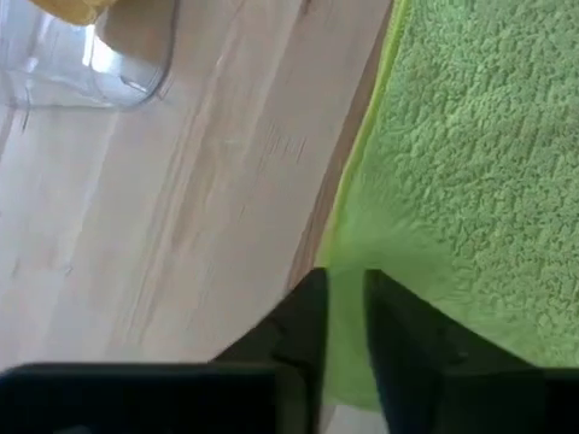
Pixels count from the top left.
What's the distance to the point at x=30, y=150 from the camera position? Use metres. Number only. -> 0.240
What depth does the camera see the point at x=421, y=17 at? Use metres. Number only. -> 0.143
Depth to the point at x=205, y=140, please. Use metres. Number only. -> 0.188
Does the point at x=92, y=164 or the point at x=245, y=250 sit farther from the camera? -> point at x=92, y=164
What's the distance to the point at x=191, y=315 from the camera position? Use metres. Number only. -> 0.184
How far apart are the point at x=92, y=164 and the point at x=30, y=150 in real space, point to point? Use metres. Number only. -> 0.052
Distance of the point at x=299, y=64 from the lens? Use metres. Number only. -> 0.167
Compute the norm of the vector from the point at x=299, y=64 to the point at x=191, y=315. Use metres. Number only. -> 0.123
